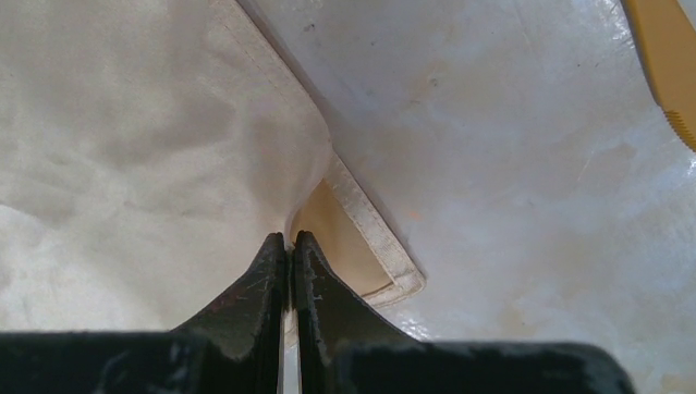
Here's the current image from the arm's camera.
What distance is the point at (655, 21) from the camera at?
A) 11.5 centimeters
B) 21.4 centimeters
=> A
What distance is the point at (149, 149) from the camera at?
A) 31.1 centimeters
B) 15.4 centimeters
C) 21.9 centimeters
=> B
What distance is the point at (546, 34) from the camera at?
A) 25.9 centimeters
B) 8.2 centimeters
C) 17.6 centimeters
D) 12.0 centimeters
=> D
